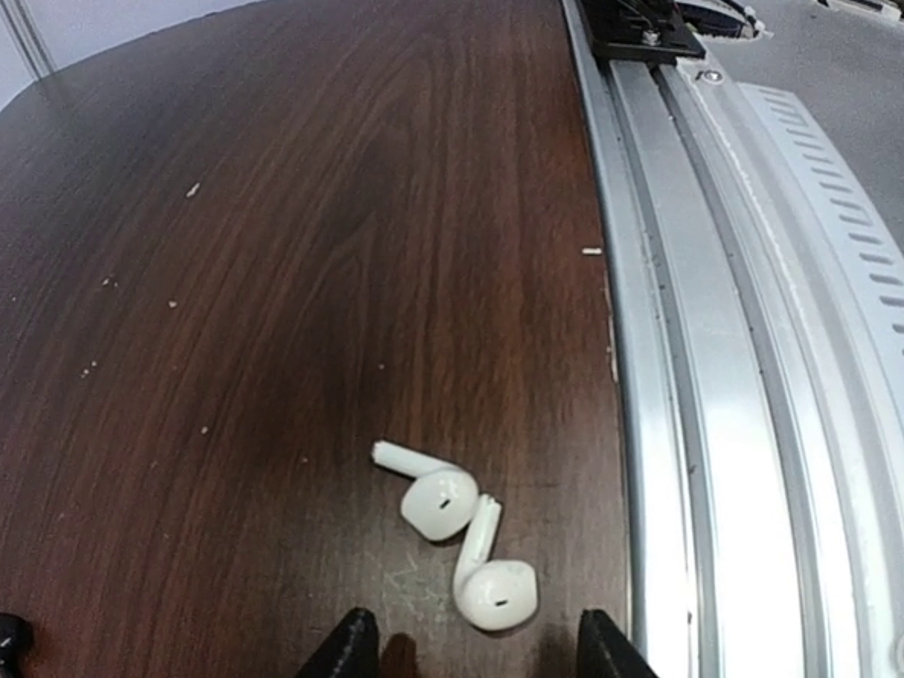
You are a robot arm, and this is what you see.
- Break down the path from the hand to the white earbud at <439, 498> into its three gripper-frame parts.
- left 0.9 centimeters, then up 1.5 centimeters, then forward 2.6 centimeters
